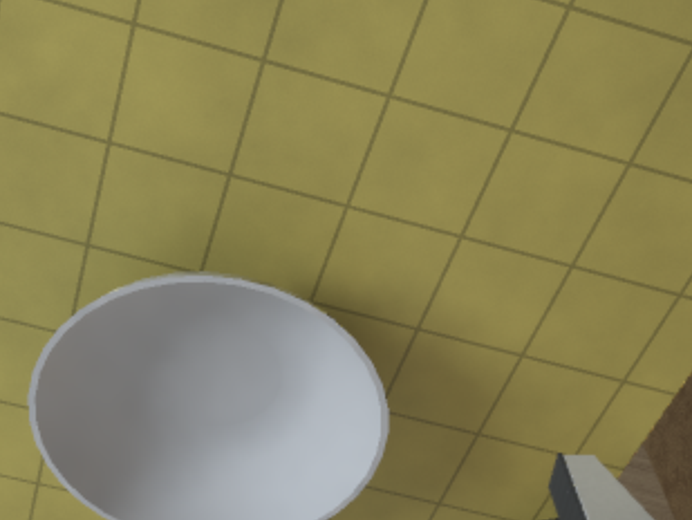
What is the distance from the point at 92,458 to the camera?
1.456ft

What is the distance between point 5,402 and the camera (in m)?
0.455

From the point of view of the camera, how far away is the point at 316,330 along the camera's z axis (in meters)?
0.420

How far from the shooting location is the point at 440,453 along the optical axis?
482 mm

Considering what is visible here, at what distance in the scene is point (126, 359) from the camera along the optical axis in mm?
438

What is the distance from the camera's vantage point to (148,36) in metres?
0.363

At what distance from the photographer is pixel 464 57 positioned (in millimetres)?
374

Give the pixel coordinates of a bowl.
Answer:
(209, 411)

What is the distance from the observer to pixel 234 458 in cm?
46.8
